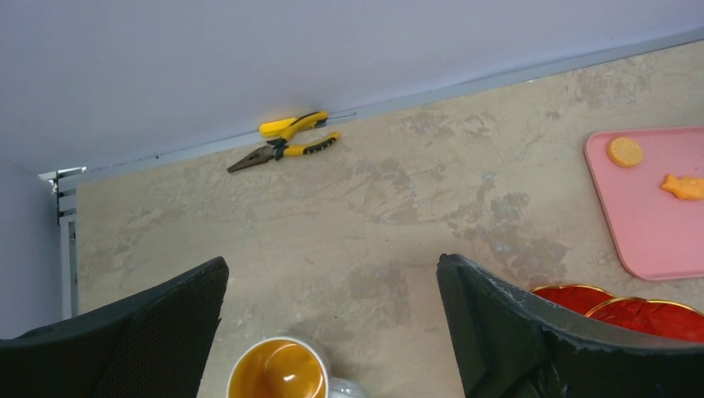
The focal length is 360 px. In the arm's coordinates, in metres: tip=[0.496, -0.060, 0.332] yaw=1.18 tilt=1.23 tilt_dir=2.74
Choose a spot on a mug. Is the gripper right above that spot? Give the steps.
Mug: at (282, 368)
Where the gripper would land: (342, 321)
Gap right in the picture ≈ -0.067 m
Gap up in the picture ≈ -0.053 m
Picture right, in the arm's axes = (cos(yaw), sin(yaw)) = (cos(1.18), sin(1.18)) = (0.381, 0.925)
Picture up, in the arm's axes = (-sin(yaw), cos(yaw)) = (-0.925, 0.381)
Move = gap right × picture right + gap up × picture up = -0.067 × (0.381, 0.925) + (-0.053) × (-0.925, 0.381) = (0.023, -0.082) m
Target = tip + move = (0.496, -0.060) + (0.023, -0.082) = (0.519, -0.142) m
Length of the move = √(0.023² + (-0.082)²) = 0.085 m
Lined up (within 0.02 m)? 0.085 ≥ 0.02, so no
